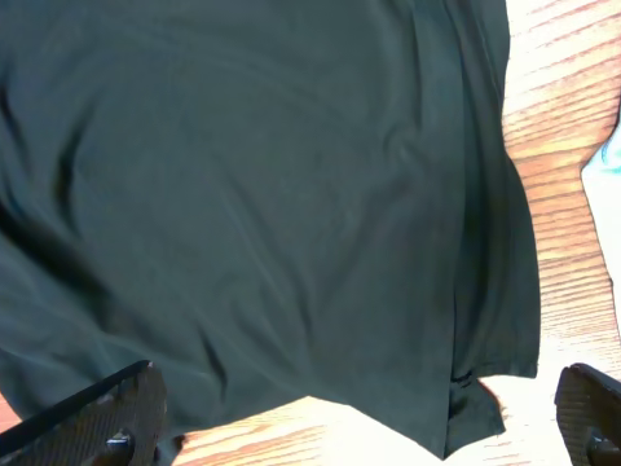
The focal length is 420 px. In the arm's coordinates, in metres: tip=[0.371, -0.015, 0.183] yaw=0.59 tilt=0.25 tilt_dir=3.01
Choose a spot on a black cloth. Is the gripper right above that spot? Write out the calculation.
Black cloth: at (241, 218)
Spot straight below the gripper: (416, 211)
Gap right in the picture ≈ -0.126 m
Gap up in the picture ≈ -0.012 m
Picture right, in the arm's axes = (cos(yaw), sin(yaw)) = (cos(0.59), sin(0.59)) = (0.831, 0.556)
Picture up, in the arm's axes = (-sin(yaw), cos(yaw)) = (-0.556, 0.831)
Move = gap right × picture right + gap up × picture up = -0.126 × (0.831, 0.556) + (-0.012) × (-0.556, 0.831) = (-0.098, -0.080) m
Goal = tip + move = (0.371, -0.015) + (-0.098, -0.080) = (0.273, -0.095) m
Length of the move = √((-0.098)² + (-0.080)²) = 0.127 m
Lined up (within 0.02 m)? 0.127 ≥ 0.02, so no
